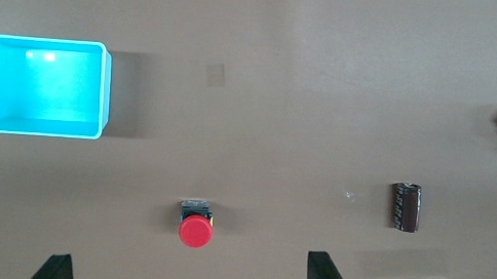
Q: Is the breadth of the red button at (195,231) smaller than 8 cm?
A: yes
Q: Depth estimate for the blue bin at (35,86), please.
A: The camera is 50.3 cm from the blue bin at (35,86).
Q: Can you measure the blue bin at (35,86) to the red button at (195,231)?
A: It's about 27.1 cm.
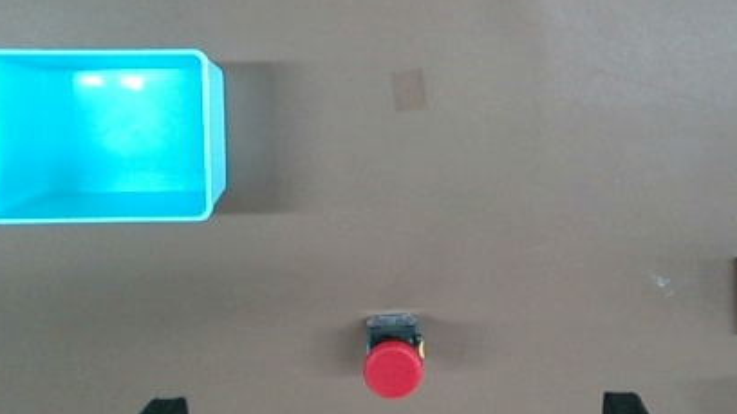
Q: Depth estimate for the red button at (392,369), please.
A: The camera is 45.7 cm from the red button at (392,369).
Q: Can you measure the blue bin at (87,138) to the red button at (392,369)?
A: It's about 27.3 cm.
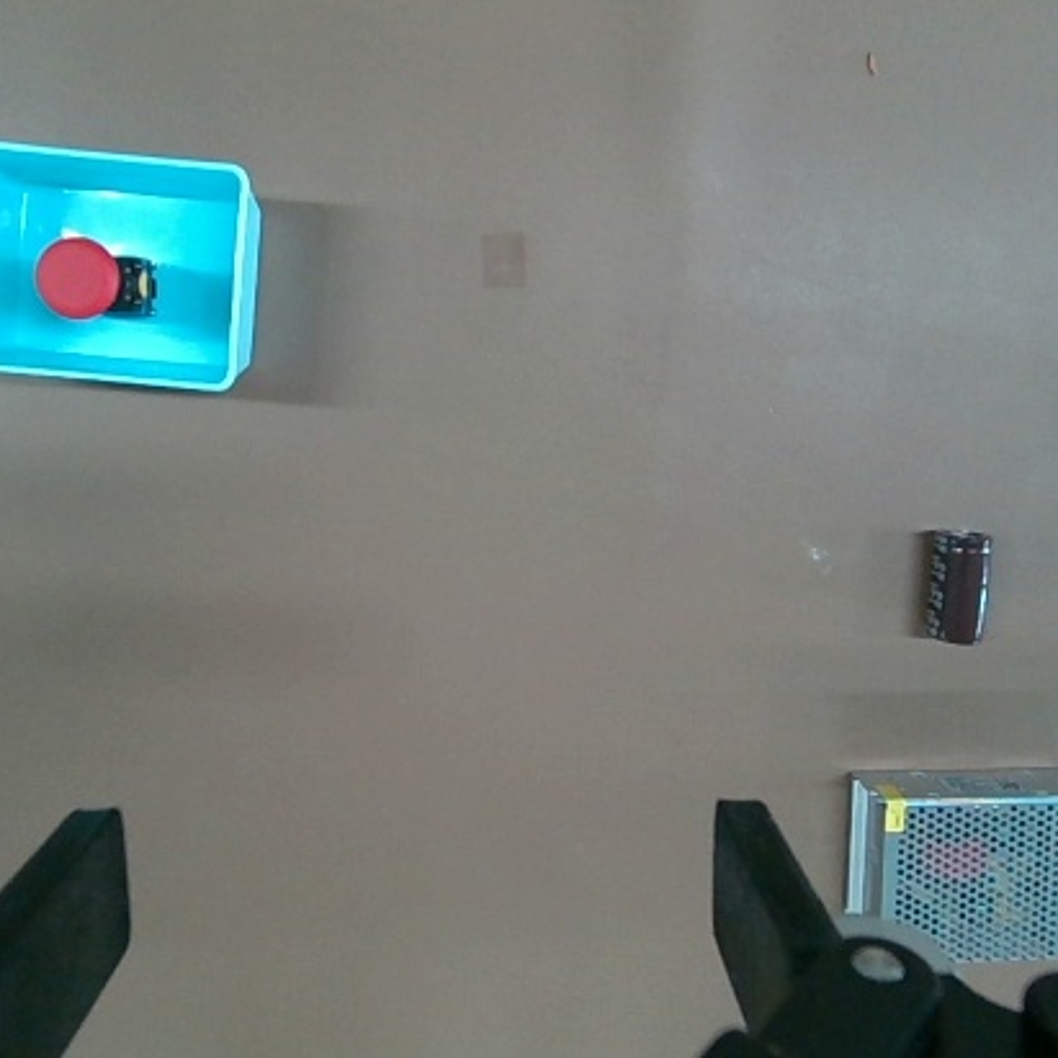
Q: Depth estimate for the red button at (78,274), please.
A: The camera is 46.6 cm from the red button at (78,274).
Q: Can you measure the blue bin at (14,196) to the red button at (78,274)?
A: It's about 9.4 cm.
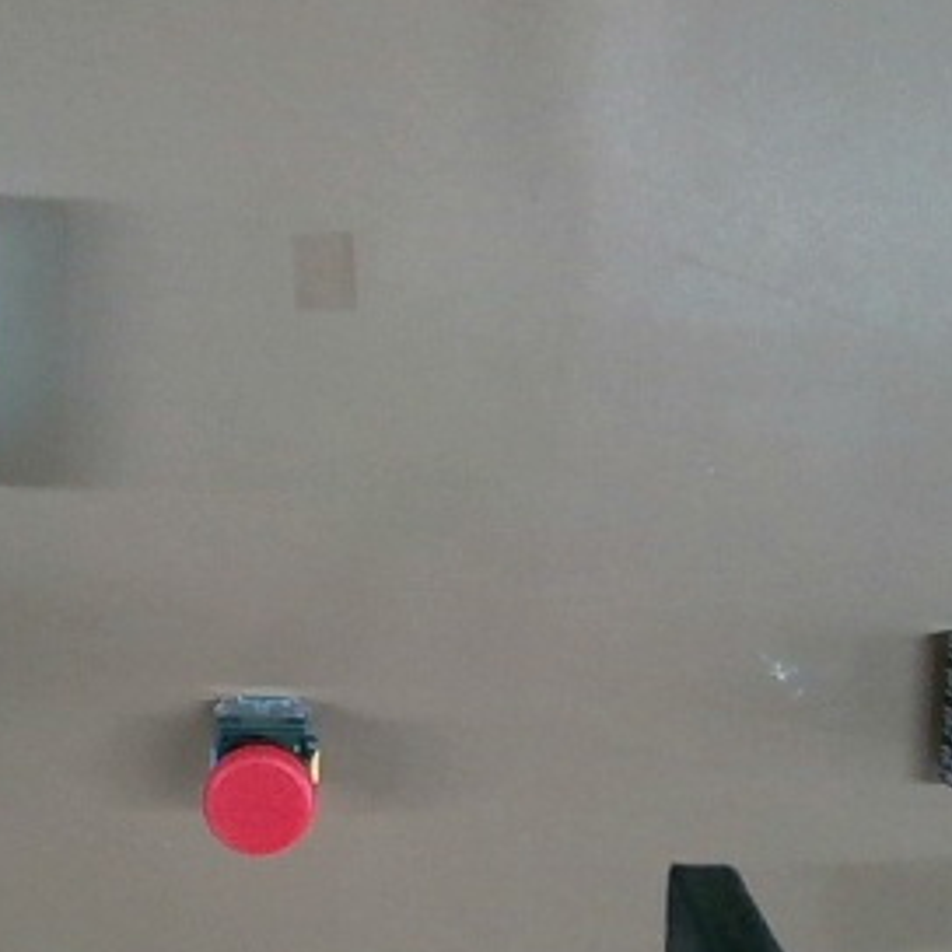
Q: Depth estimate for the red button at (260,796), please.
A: The camera is 46.4 cm from the red button at (260,796).
